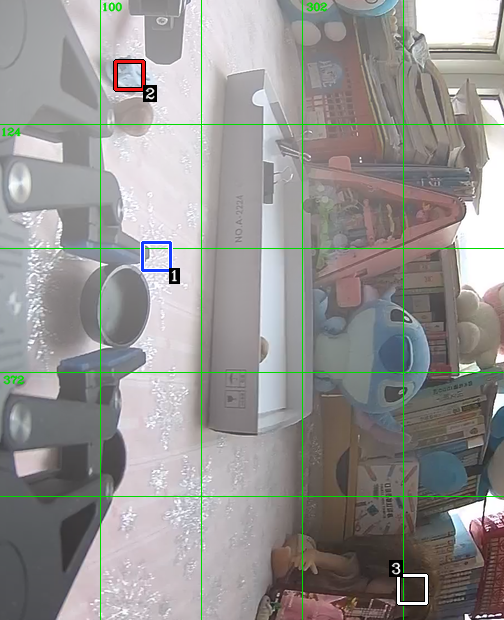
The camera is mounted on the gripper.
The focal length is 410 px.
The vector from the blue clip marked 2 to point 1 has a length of 0.099 m.
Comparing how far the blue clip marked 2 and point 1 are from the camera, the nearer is the blue clip marked 2.
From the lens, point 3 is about 0.420 m away.
